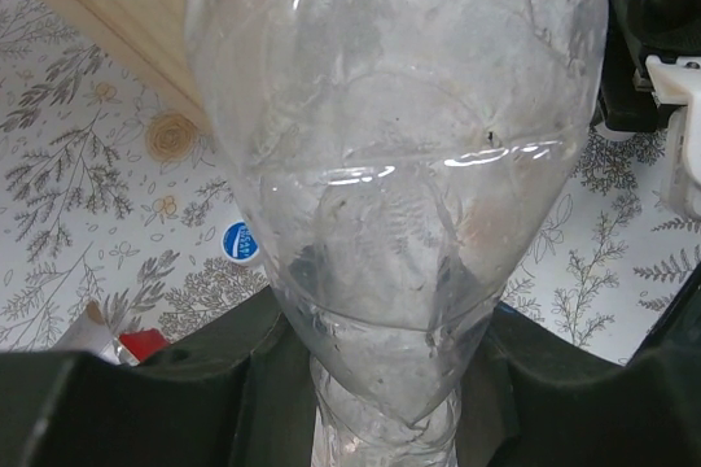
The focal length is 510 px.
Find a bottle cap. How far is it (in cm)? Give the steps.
Location: (239, 244)
Edge pixels: (228, 227), (251, 265)
Size in pixels = sqrt((251 - 228)^2 + (265 - 227)^2) = 44 px
True size ≈ 2.9 cm
Depth = focal length * true size / size in pixels = 510 * 2.9 / 44 = 33.6 cm
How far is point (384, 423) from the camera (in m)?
0.100
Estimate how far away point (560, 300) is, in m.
0.317
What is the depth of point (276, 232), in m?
0.073
